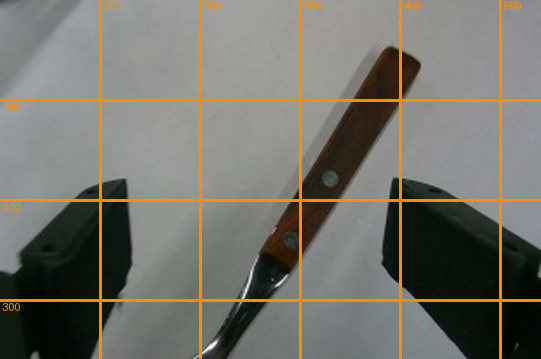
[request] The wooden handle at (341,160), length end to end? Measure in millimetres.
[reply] 97
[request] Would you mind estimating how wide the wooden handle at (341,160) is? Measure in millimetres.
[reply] 14
